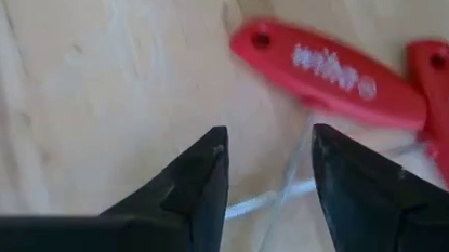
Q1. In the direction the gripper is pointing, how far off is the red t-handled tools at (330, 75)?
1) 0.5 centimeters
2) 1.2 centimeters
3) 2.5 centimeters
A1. 3) 2.5 centimeters

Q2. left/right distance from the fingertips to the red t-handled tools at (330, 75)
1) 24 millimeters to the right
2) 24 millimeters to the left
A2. 1) 24 millimeters to the right

